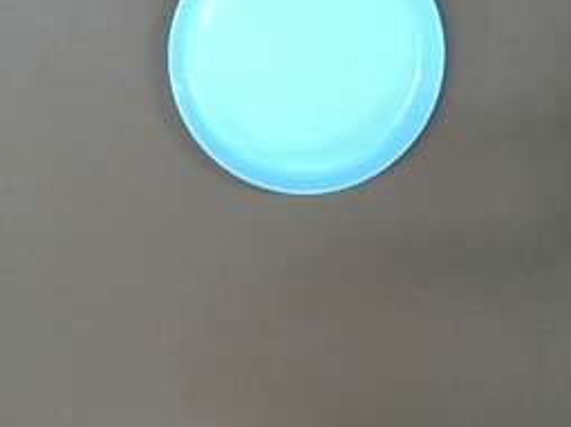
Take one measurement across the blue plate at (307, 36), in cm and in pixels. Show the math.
Actual size ≈ 18.6 cm
Edges: (169, 55), (444, 55)
Size in the image = 444 - 169 = 275 px
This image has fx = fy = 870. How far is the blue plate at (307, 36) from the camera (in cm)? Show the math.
Depth = focal length · actual size / size in the image = 870 · 18.6 / 275 = 58.8 cm
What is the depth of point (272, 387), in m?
0.642
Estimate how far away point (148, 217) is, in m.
0.620
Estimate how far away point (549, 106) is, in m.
0.607
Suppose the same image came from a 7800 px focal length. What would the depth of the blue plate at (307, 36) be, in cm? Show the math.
Depth = focal length · actual size / size in the image = 7800 · 18.6 / 275 = 527.6 cm
